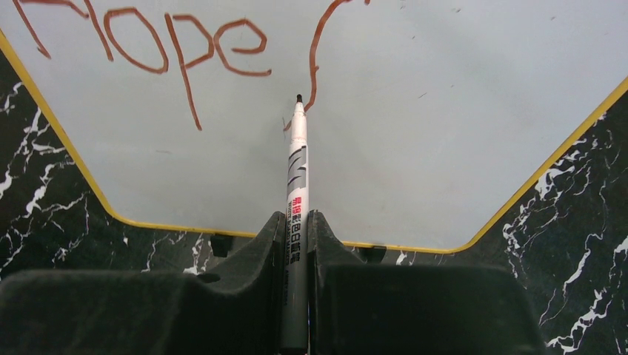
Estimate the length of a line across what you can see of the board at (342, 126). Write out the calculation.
Physical size ≈ 35.5 cm
Edge pixels: (52, 126), (589, 126)
Apparent size = 589 - 52 = 537 px
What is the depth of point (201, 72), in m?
0.184
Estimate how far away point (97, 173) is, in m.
0.253
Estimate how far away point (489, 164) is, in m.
0.232
